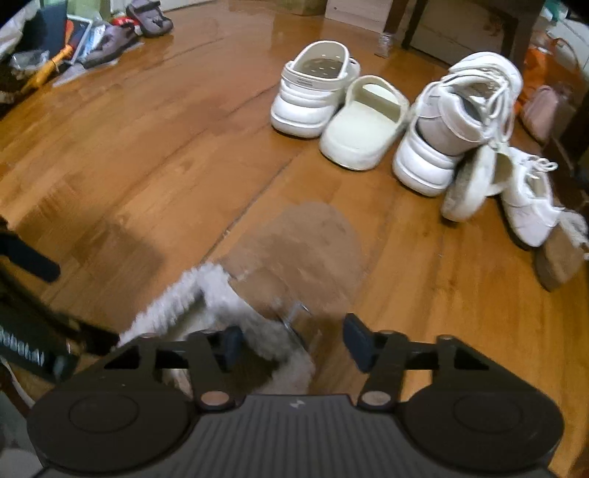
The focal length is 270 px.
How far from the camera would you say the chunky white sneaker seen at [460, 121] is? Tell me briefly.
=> Approximately 0.219 metres.
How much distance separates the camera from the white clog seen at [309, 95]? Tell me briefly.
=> Depth: 0.307 metres.
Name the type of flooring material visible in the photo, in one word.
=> Wood
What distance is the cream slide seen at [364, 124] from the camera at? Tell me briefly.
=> Looks like 0.352 metres.
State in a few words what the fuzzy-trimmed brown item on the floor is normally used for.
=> wearing on the foot
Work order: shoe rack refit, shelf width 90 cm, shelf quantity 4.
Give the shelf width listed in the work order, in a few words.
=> 90 cm
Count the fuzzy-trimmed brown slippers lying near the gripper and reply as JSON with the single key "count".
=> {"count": 1}
